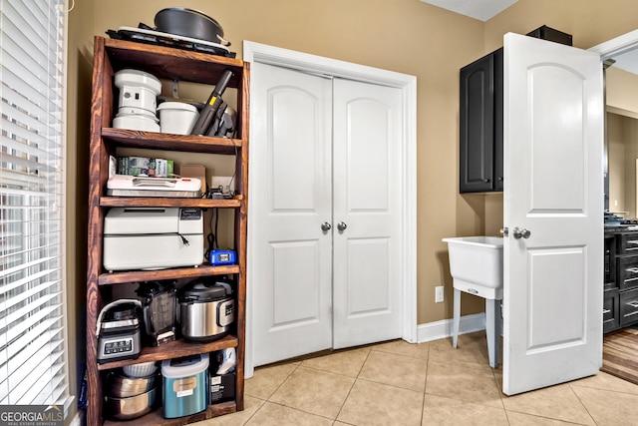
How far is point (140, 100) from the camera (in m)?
1.54
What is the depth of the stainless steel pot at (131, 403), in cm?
152.9
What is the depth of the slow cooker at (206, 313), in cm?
161.1
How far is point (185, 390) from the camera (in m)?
1.57
